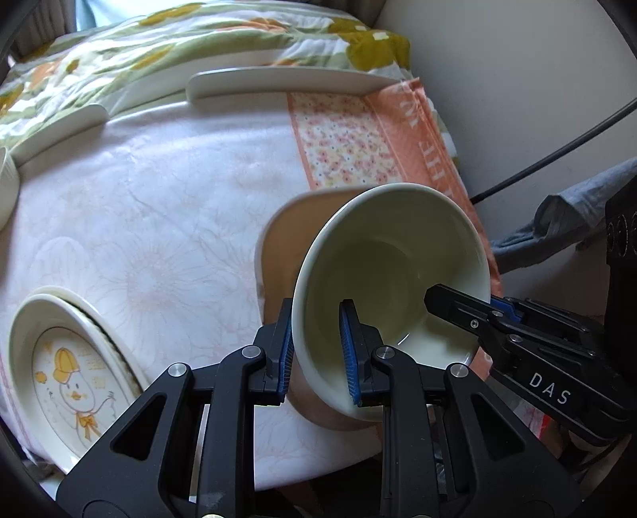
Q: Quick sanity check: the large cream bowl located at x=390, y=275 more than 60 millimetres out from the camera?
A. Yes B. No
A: A
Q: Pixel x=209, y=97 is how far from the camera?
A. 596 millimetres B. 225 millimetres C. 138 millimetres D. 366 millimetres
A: B
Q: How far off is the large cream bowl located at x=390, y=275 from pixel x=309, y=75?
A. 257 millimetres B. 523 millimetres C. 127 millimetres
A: A
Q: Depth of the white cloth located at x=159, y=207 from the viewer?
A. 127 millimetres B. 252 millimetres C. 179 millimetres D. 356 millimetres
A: C
